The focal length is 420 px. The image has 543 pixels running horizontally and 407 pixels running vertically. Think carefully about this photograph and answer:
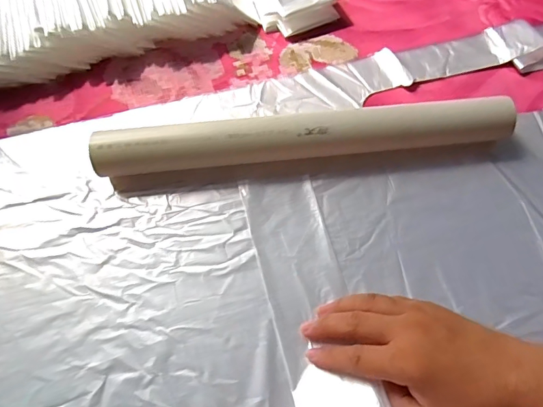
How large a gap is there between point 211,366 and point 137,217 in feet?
0.453

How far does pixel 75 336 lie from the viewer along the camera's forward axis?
13.11 inches

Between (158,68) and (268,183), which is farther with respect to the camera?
(158,68)

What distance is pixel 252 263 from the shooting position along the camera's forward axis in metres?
0.349

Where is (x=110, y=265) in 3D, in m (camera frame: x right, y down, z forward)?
(-0.129, 0.050, 0.350)

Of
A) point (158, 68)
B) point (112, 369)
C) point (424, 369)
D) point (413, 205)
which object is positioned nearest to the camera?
point (424, 369)

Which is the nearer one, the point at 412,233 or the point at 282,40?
the point at 412,233

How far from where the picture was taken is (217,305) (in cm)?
33.7

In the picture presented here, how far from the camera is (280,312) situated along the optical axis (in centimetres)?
33.3

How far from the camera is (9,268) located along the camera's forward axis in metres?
0.353

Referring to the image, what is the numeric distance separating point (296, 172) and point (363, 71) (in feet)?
0.434

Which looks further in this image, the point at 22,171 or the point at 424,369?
the point at 22,171

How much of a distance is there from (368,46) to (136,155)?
0.255 meters

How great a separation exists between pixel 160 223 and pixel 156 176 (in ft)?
0.141

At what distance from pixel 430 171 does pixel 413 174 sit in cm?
1.6

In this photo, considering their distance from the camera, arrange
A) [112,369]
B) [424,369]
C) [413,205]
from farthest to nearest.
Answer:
[413,205], [112,369], [424,369]

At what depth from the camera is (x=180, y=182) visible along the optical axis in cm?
37.5

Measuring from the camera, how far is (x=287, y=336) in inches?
12.81

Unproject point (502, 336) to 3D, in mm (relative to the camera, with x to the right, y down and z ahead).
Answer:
(157, 91, 278)

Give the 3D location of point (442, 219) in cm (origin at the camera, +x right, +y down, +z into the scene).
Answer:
(14.7, 1.4, 35.3)

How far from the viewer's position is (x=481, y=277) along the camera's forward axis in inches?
13.32

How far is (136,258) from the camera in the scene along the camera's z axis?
1.154 feet

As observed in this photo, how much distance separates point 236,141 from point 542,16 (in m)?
0.365
